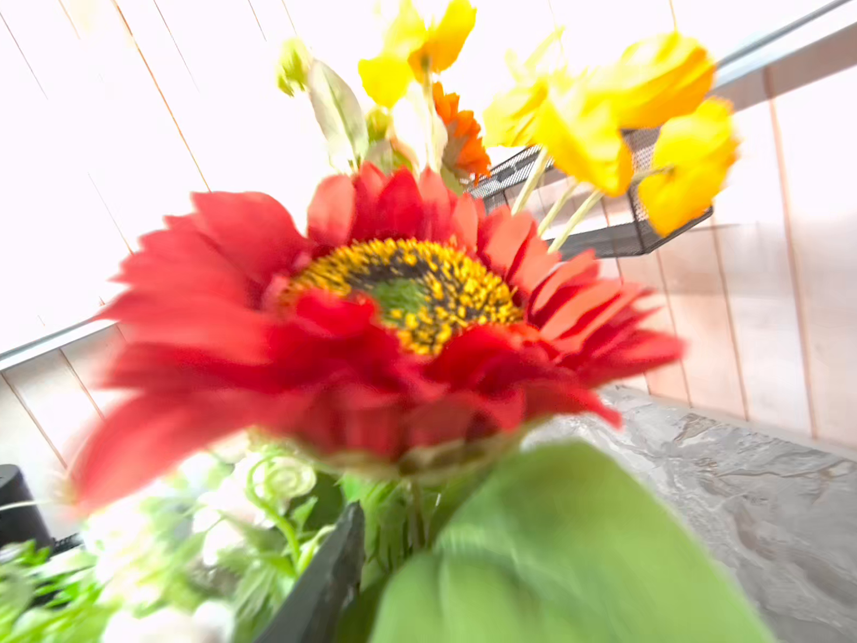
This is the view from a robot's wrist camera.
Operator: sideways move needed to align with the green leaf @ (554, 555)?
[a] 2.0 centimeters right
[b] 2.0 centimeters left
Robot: [a] 2.0 centimeters right
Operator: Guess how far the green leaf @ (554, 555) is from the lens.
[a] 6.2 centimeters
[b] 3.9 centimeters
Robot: [a] 6.2 centimeters
